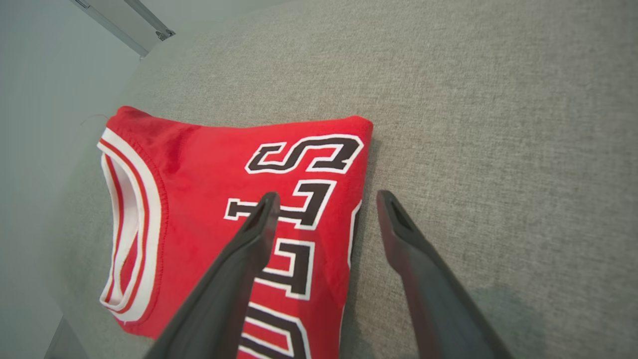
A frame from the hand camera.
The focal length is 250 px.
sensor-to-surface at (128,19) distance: 650 mm
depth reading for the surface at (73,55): 575 mm
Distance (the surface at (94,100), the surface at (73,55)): 112 mm
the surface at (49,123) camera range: 557 mm
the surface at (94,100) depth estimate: 625 mm
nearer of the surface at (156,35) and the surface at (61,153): The surface at (61,153)
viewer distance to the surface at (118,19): 633 mm
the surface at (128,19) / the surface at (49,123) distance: 344 mm
